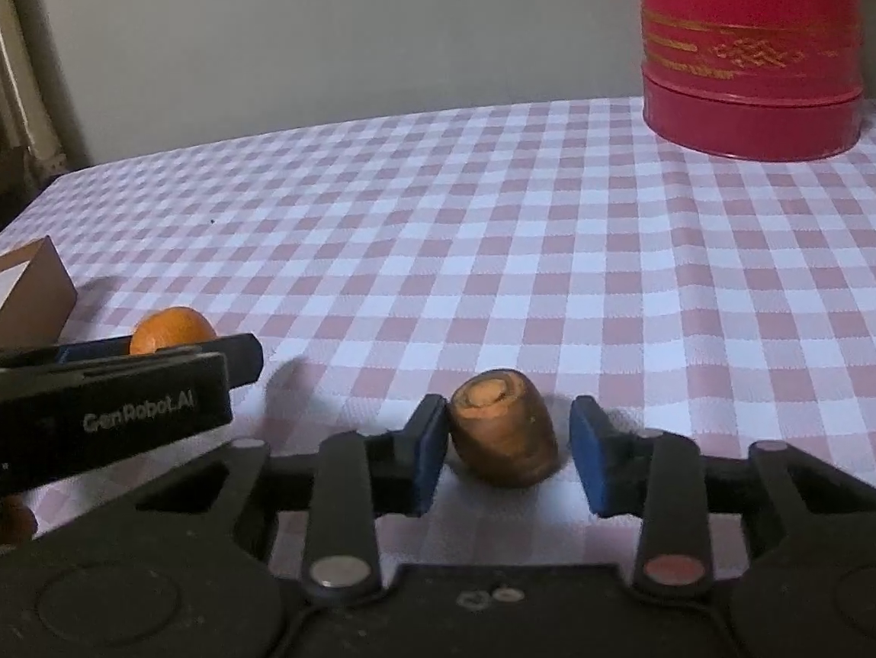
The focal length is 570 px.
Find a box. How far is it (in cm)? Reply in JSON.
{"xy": [20, 304], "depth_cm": 21.8}
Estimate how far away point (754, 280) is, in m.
0.216
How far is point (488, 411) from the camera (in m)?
0.134
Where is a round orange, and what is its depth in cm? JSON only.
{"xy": [178, 326], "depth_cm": 19.3}
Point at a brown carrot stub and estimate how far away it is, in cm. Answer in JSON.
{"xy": [504, 440], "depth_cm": 13.3}
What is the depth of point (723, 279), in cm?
21.9
